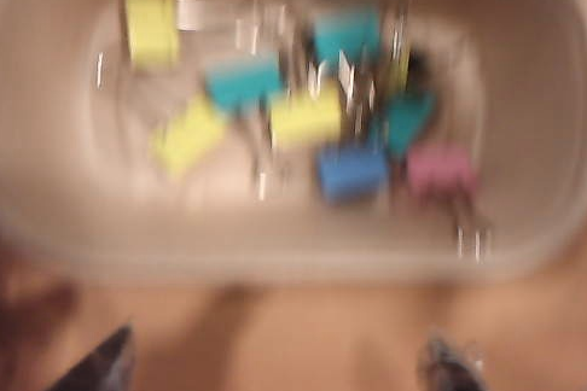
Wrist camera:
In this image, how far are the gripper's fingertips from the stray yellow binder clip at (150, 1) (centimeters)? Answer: 13.1
